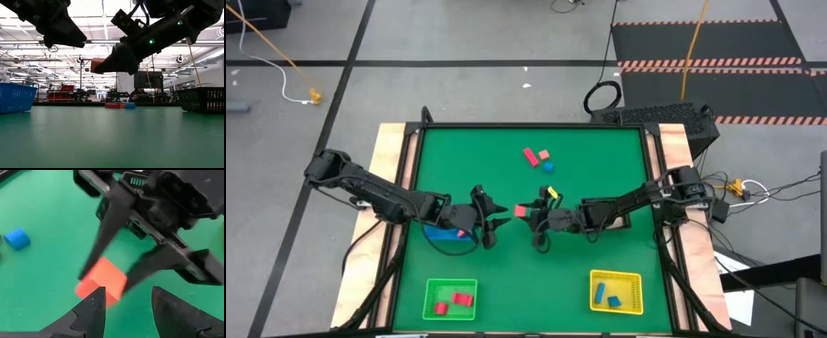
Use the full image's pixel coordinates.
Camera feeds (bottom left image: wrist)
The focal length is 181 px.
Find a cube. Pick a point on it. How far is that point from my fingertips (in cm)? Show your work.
Where the fingertips would meet: pixel (128, 297), depth ≈ 11.0 cm
Cube: pixel (101, 282), depth ≈ 14.4 cm
Forward = object depth - fingertip depth = 14.4 - 11.0 = 3.4 cm
Right of the fingertips ≈ -1.8 cm
Down from the fingertips ≈ -0.6 cm
Total distance = sqrt(forward^2 + right^2 + down^2) = sqrt(3.4^2 + (-1.8)^2 + (-0.6)^2) = 3.9 cm
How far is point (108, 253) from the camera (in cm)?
33.2
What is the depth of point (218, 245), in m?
0.36
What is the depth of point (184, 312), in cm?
7.2
